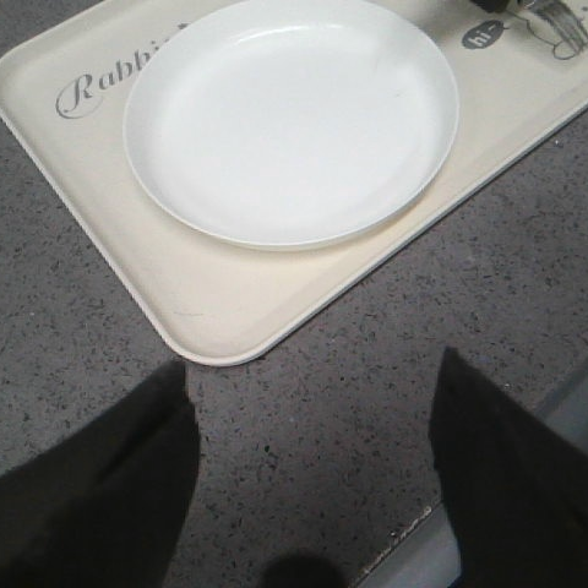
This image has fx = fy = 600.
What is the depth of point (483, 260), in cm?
29.8
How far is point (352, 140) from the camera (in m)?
0.337
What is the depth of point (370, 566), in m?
0.234
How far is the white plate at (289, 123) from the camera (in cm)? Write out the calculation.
Physical size ≈ 18.1 cm
Edges: (124, 124), (456, 124)
Size in pixels = 456 - 124 = 332 px
Depth = focal length * physical size / size in pixels = 600 * 18.1 / 332 = 32.7 cm
